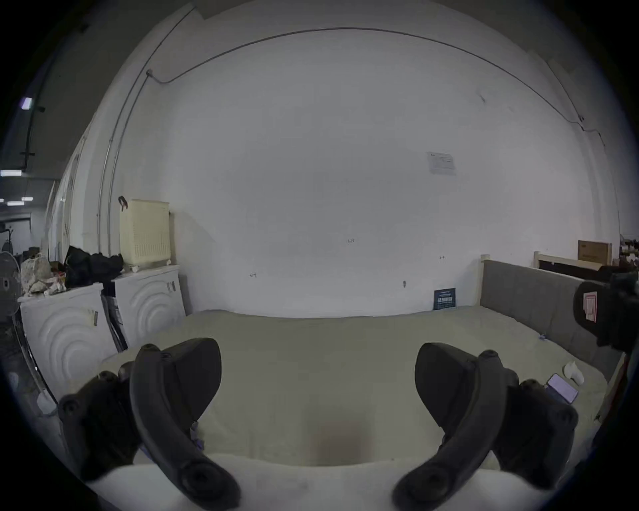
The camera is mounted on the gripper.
* **which nearer the spot at (471, 296) or the spot at (317, 378):** The spot at (317, 378)
* **further back: the spot at (311, 392) or the spot at (285, 356):** The spot at (285, 356)
* **estimated depth of the spot at (291, 271):** 46.1 in
* **the spot at (241, 124) observed depth:** 44.3 in
* **distance from camera to the spot at (283, 283):** 46.6 in
